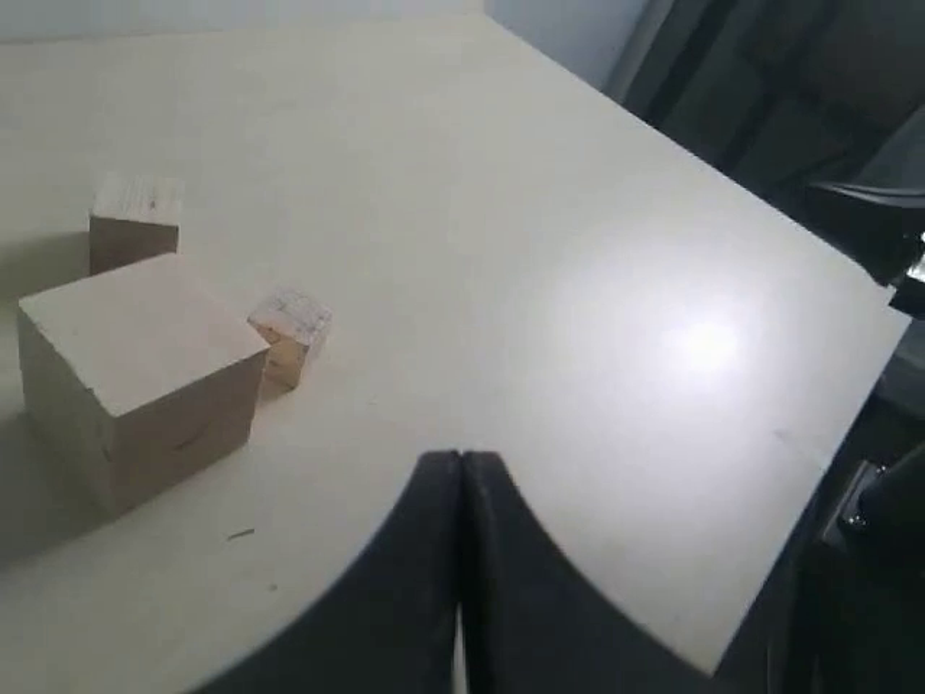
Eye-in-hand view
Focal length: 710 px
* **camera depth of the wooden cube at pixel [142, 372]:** 31 cm
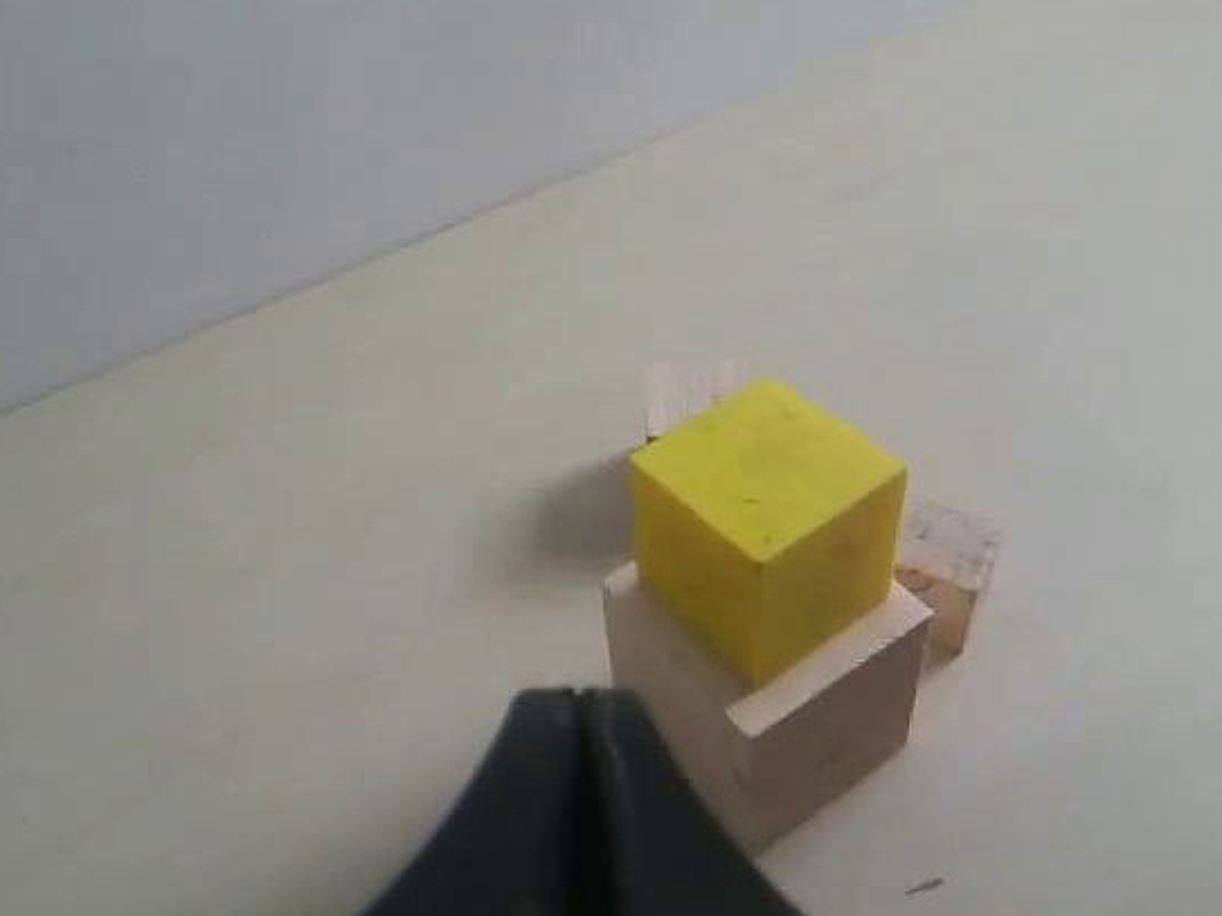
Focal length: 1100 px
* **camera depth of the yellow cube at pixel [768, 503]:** 32 cm
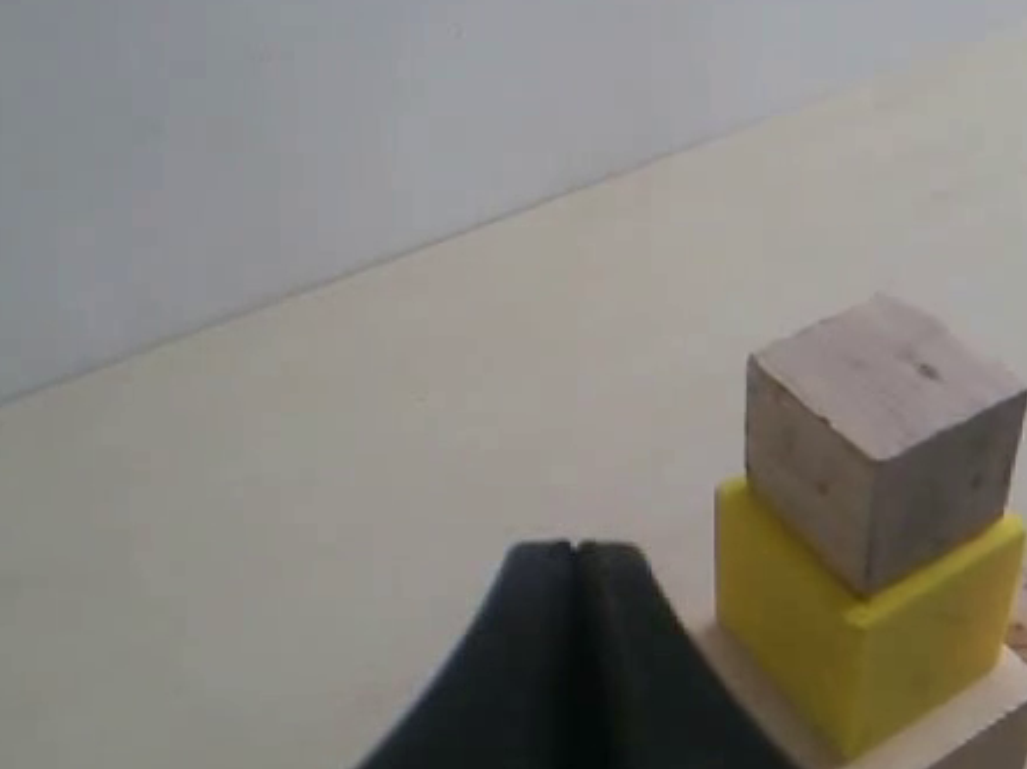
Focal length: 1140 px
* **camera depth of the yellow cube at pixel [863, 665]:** 30 cm
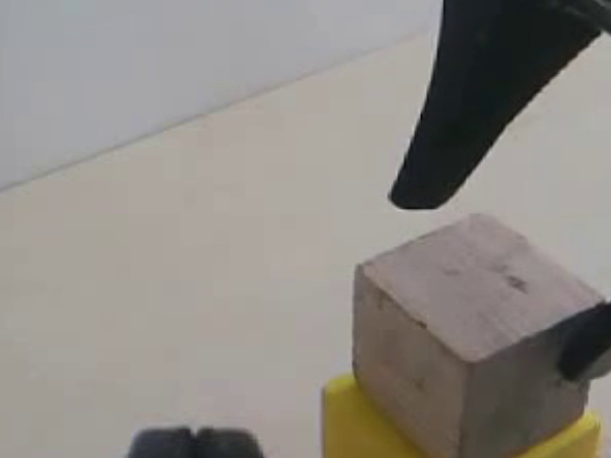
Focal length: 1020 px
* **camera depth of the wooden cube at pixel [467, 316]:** 28 cm
